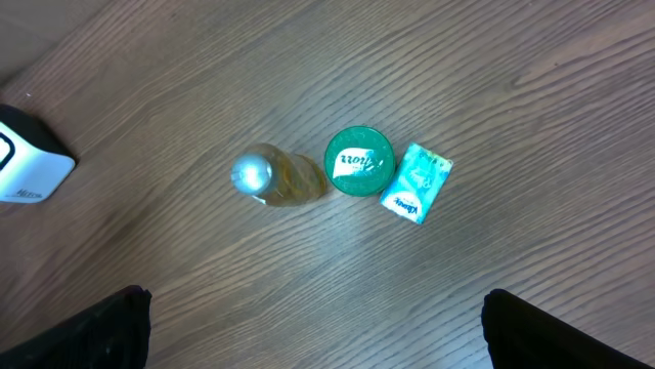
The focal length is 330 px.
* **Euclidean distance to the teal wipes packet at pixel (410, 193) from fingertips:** 27 cm
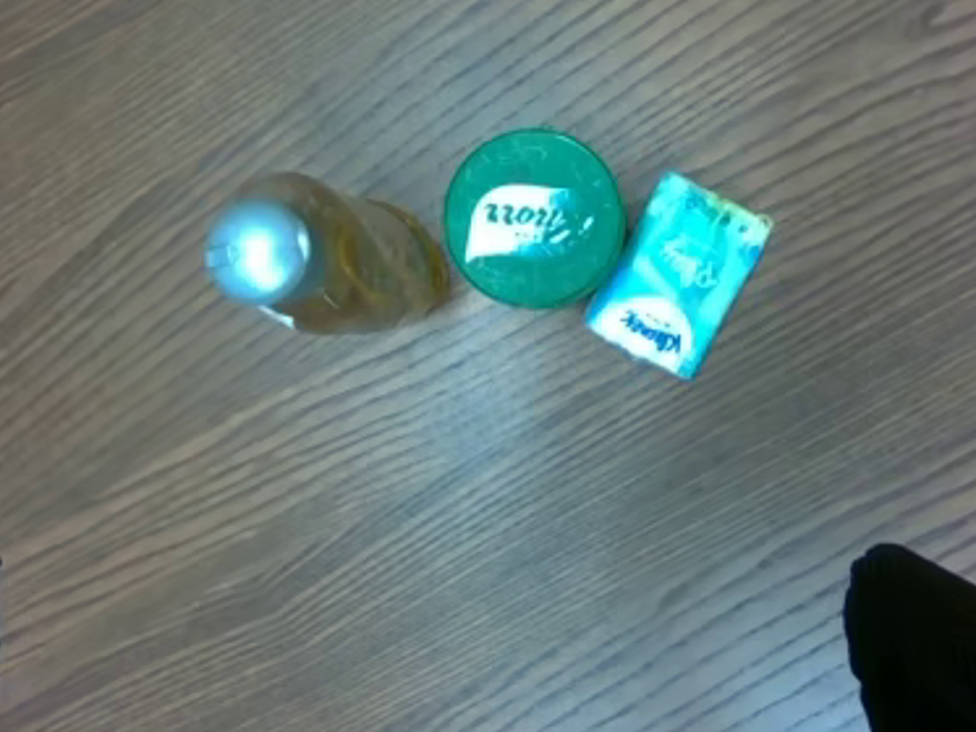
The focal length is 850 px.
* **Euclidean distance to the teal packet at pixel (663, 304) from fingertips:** 27 cm
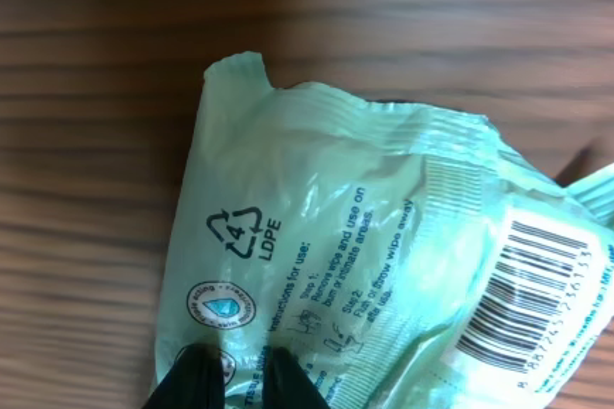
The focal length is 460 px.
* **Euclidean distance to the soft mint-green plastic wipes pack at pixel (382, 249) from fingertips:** 4 cm
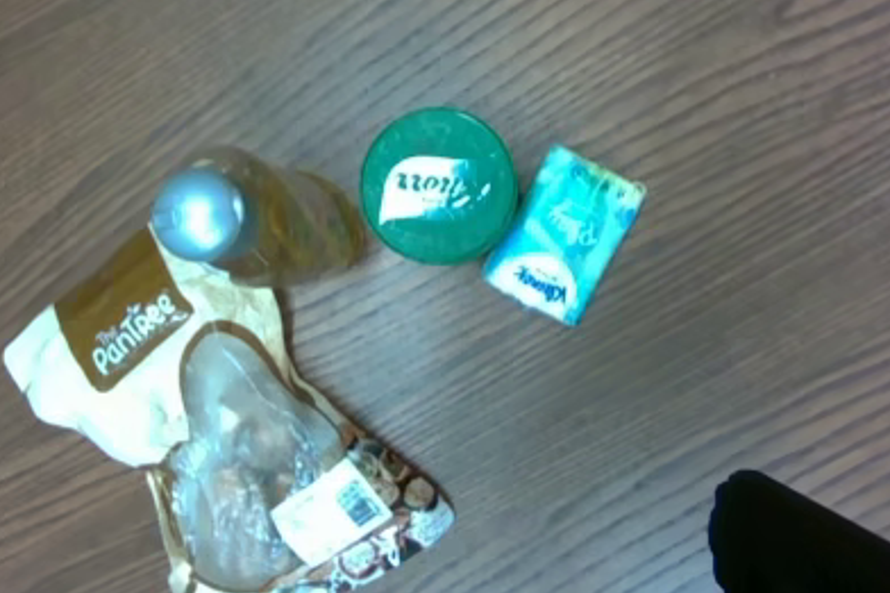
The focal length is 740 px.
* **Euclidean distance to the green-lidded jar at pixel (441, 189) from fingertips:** 21 cm
